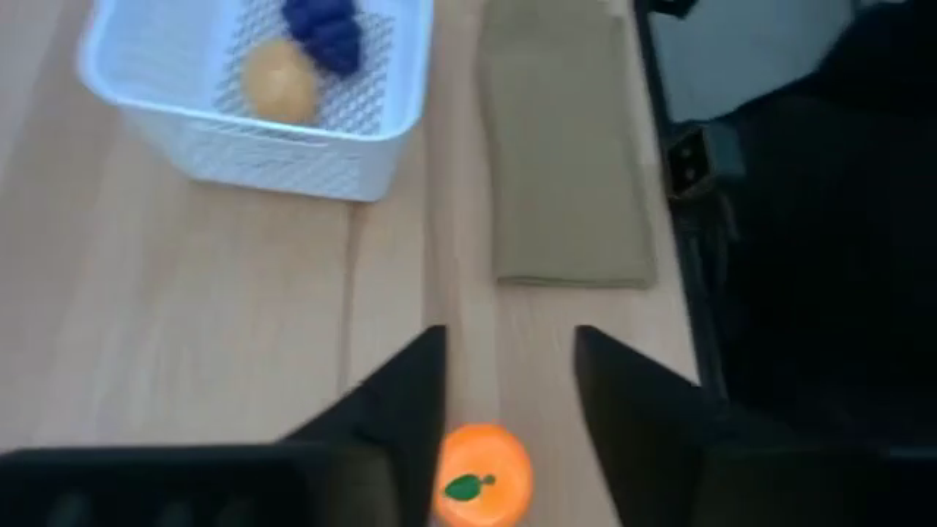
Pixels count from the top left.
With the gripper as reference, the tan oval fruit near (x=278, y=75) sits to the left.
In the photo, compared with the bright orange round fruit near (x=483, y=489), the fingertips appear higher.
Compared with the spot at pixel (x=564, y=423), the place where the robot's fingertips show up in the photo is higher.
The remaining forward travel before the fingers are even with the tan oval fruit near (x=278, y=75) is 21 cm.
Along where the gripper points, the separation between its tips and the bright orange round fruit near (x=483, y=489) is 9 cm.
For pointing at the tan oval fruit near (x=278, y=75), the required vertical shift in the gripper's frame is up.
